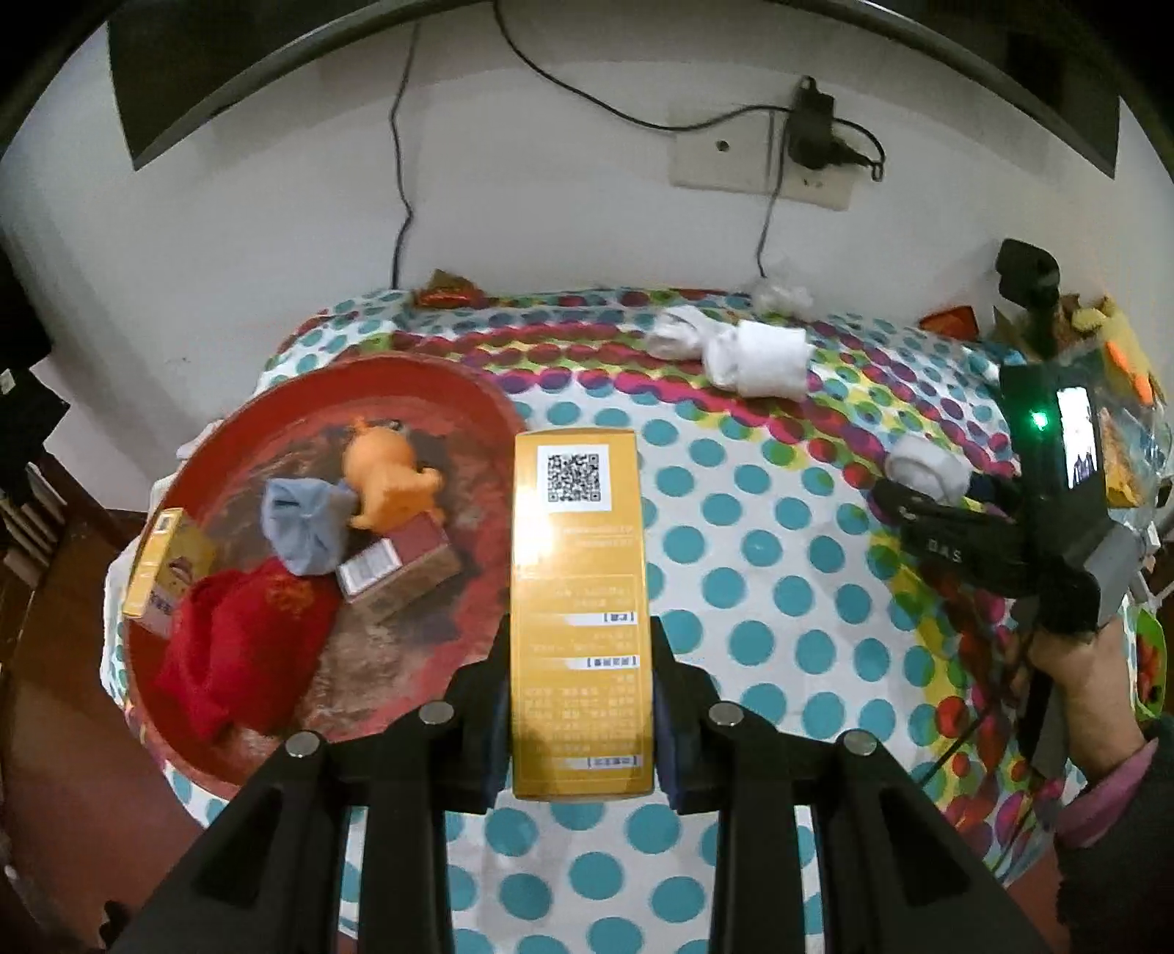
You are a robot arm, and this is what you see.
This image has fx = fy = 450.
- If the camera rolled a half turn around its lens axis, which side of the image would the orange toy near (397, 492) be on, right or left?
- right
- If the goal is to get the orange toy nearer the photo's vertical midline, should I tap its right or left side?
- left
